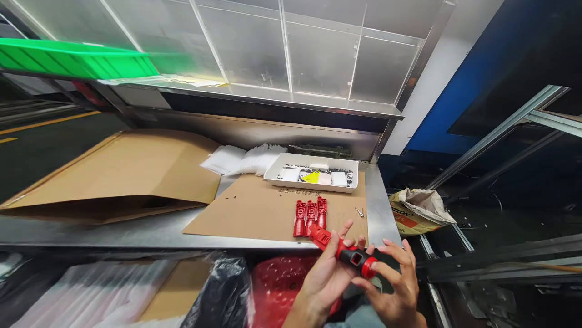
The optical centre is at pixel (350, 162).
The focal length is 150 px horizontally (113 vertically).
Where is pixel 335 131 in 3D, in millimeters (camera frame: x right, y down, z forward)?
(-74, -202, 728)

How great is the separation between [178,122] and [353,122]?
35.44 inches

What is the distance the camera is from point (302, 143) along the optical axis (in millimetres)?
767

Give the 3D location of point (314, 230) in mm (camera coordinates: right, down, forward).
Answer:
(-75, 184, 307)

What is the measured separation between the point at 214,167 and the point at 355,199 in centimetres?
61.9

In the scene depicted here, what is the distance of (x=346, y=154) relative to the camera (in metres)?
0.781

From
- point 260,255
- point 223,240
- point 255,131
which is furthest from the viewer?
point 255,131

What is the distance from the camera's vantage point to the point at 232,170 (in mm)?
657

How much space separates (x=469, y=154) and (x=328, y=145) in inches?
27.93

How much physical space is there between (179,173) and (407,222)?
124.8 cm

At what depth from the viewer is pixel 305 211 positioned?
21.36 inches

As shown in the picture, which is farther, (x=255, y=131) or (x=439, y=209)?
(x=439, y=209)

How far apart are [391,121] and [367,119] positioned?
35.6 centimetres

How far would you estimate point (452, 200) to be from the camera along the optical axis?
4.602 ft

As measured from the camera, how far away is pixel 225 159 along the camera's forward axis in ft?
2.249

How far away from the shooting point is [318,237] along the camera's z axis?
0.288m

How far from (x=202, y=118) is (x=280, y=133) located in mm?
369

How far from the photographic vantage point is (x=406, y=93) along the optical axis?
549mm

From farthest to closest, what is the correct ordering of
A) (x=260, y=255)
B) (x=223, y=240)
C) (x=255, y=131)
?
(x=255, y=131)
(x=260, y=255)
(x=223, y=240)

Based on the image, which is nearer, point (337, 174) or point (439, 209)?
point (337, 174)

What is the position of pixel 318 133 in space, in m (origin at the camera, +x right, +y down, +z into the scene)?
(-0.158, -0.191, 0.729)

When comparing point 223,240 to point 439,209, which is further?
point 439,209

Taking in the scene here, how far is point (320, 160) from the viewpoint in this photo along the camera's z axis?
724 millimetres
